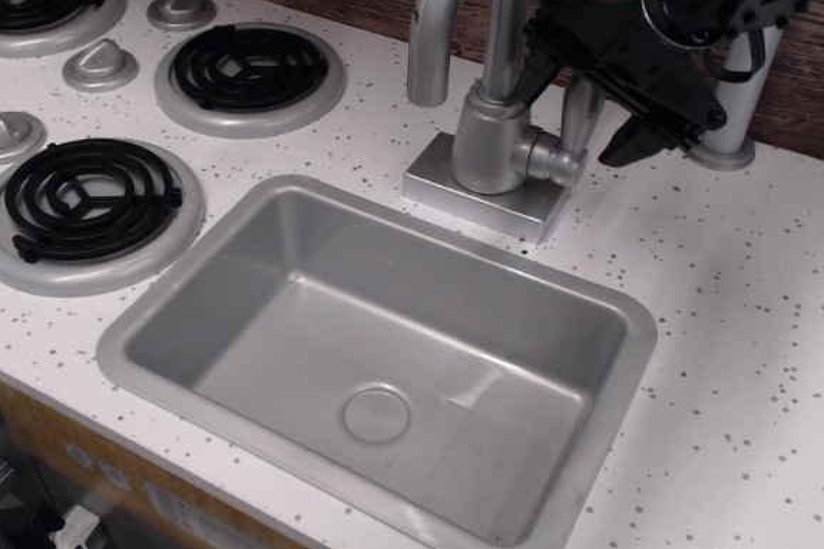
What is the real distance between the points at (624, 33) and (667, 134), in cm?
5.9
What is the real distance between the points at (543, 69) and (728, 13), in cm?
10.2
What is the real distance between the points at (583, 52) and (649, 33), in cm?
5.1
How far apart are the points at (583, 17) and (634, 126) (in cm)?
6.9
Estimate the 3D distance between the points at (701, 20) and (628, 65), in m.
0.052
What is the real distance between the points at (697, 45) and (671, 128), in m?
0.064
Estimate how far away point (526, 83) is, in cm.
44.7
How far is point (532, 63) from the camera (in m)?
0.430
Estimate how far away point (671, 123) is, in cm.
41.5
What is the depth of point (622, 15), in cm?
40.8
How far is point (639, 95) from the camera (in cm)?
42.0
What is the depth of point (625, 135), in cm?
44.9
